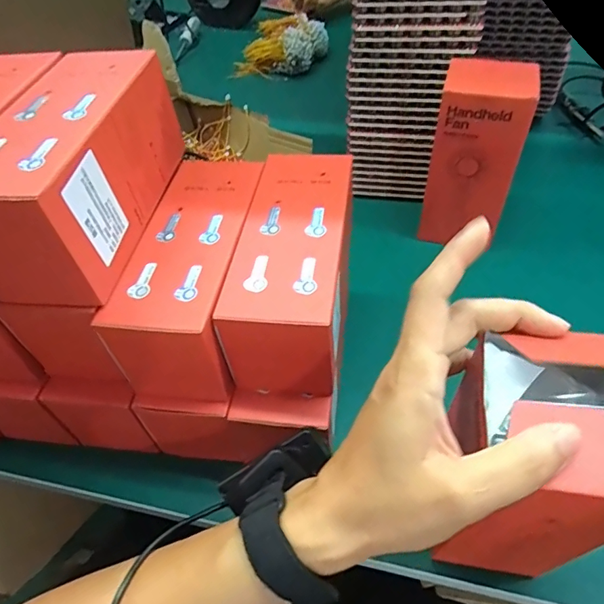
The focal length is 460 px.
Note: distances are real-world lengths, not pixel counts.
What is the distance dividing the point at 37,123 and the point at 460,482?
31.3 cm

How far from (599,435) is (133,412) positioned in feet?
0.984

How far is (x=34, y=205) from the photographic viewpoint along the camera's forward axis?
23.8 centimetres

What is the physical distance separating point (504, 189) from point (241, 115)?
375mm

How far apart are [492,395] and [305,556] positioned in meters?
0.117

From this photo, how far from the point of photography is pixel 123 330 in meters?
0.290

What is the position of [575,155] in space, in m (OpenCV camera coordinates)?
(0.386, -0.207, 0.648)

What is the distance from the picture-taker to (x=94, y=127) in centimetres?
27.7

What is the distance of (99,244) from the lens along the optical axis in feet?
0.943

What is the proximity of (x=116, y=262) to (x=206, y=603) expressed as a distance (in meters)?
0.206

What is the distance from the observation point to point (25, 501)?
2.608 feet

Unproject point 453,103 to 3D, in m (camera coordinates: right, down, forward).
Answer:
(0.139, -0.183, 0.423)

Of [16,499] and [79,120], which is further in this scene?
[16,499]

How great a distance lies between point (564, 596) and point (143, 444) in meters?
0.336

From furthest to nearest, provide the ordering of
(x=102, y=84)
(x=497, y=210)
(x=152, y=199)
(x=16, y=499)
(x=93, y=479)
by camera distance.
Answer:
(x=16, y=499) → (x=497, y=210) → (x=93, y=479) → (x=152, y=199) → (x=102, y=84)

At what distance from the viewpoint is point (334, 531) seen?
0.697 ft

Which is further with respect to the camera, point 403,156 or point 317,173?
point 403,156

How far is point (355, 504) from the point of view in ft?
0.683

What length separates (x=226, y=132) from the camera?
0.678 m

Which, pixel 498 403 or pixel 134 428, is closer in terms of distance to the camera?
pixel 498 403

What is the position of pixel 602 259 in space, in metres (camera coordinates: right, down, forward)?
(0.364, -0.051, 0.556)

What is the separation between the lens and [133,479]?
39.3 centimetres

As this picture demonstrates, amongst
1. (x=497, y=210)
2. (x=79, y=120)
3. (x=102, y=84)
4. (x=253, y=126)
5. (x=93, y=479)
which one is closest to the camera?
(x=79, y=120)
